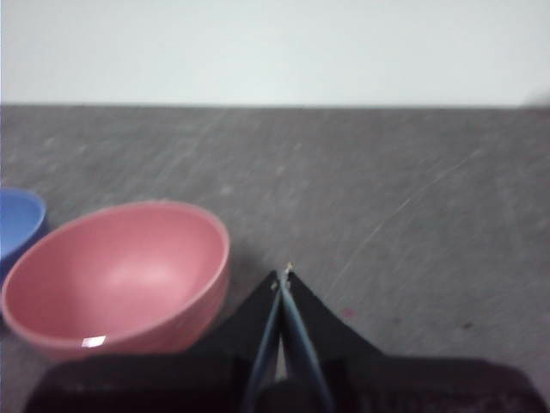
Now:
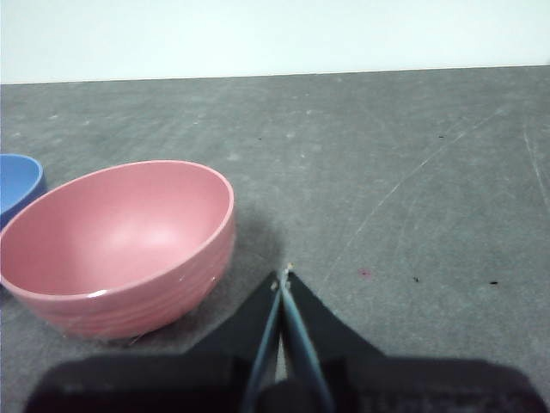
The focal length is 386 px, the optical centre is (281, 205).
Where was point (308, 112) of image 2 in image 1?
[297, 146]
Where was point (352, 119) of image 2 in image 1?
[339, 155]
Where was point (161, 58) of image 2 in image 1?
[156, 86]
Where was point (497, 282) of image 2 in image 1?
[470, 325]
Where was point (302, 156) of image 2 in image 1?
[292, 191]
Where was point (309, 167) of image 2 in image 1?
[298, 203]
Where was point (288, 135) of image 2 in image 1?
[278, 169]
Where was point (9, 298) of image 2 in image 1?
[8, 331]
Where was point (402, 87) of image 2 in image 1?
[387, 124]
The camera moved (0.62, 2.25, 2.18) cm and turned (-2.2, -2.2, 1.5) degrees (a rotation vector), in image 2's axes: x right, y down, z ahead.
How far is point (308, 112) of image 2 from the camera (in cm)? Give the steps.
Match in image 1: (297, 146)
Lens distortion: small
Without the rotation = (297, 146) rotated by (2.2, 2.2, -1.5) degrees = (310, 130)
Parallax in y = 130 − 112 = 18 px
Pixels from centre = 130 − 205 = -75 px
Depth = (focal length × move down − pixels from centre × move ahead) / parallax = (386 × 2.25 − (-75) × 2.18) / 18 = (868.5 − (-163.5)) / 18 = 1032 / 18 = 57.3 cm
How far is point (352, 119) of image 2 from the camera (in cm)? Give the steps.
Match in image 1: (339, 155)
Lens distortion: small
Without the rotation = (339, 155) rotated by (2.2, 2.2, -1.5) degrees = (353, 138)
Parallax in y = 138 − 119 = 19 px
Pixels from centre = 138 − 205 = -67 px
Depth = (focal length × move down − pixels from centre × move ahead) / parallax = (386 × 2.25 − (-67) × 2.18) / 19 = (868.5 − (-146.06)) / 19 = 1014.56 / 19 = 53.4 cm
